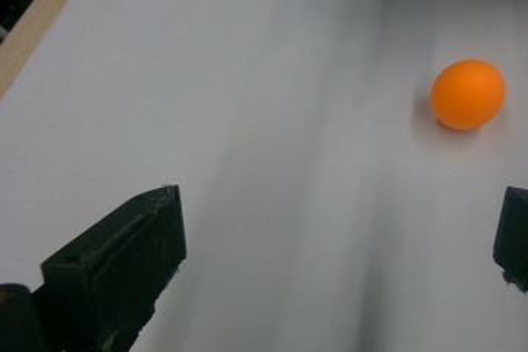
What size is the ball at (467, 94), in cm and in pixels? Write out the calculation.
True size ≈ 3.9 cm
Endpoints: (467, 59), (467, 129)
Size in the image = 129 - 59 = 70 px
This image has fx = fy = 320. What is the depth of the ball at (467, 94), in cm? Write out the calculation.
Distance = focal length · true size / size in the image = 320 · 3.9 / 70 = 17.8 cm
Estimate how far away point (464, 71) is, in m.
0.174
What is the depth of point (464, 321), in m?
0.155
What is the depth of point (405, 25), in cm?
24.4
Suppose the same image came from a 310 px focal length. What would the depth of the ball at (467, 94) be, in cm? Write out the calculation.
Distance = focal length · true size / size in the image = 310 · 3.9 / 70 = 17.3 cm
